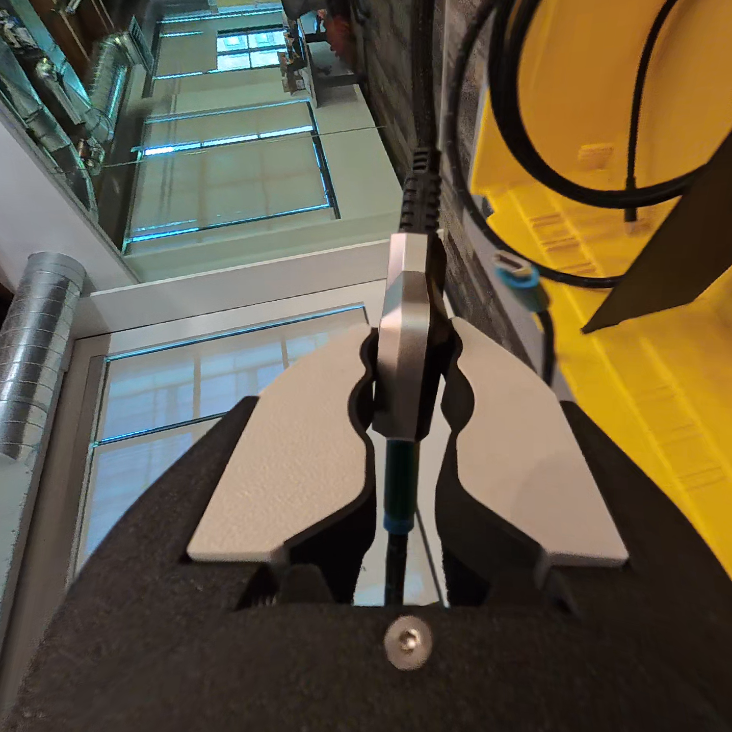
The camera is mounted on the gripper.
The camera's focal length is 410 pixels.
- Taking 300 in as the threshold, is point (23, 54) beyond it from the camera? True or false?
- false
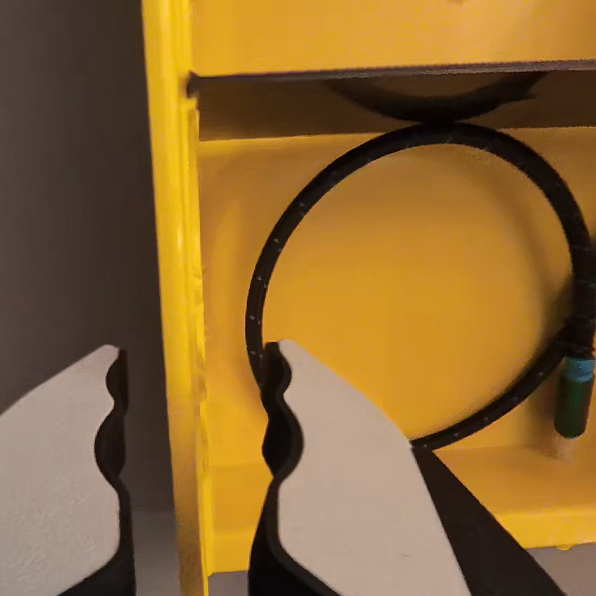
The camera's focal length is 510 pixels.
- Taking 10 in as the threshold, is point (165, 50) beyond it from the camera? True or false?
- false
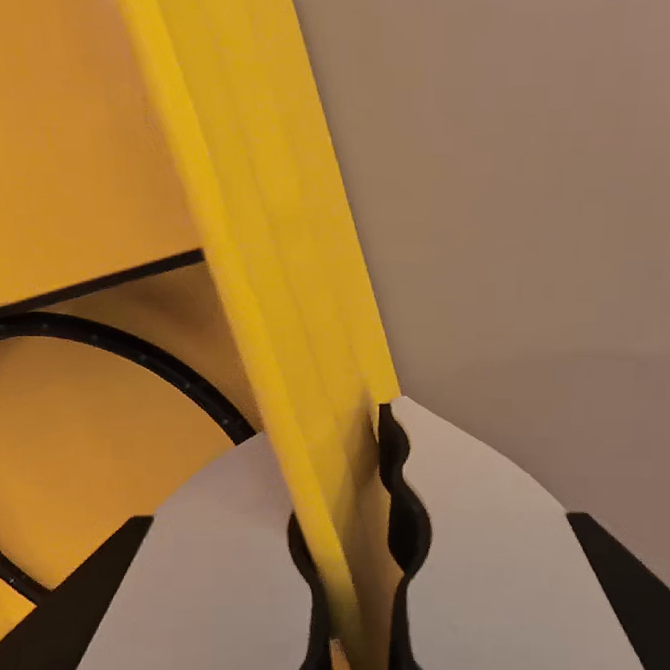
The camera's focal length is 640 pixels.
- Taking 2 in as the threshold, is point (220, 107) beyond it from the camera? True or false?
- true
